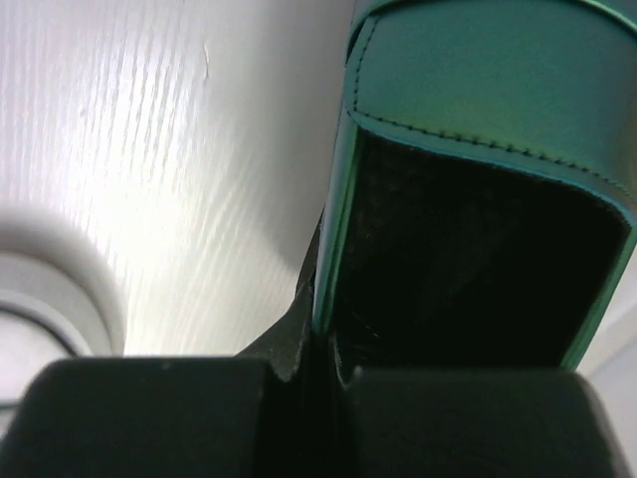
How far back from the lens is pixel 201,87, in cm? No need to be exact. 17cm
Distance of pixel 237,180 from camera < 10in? yes
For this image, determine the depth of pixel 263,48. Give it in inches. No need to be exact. 7in
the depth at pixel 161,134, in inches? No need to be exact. 7in
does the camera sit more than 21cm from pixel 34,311 no
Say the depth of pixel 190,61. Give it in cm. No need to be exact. 17cm
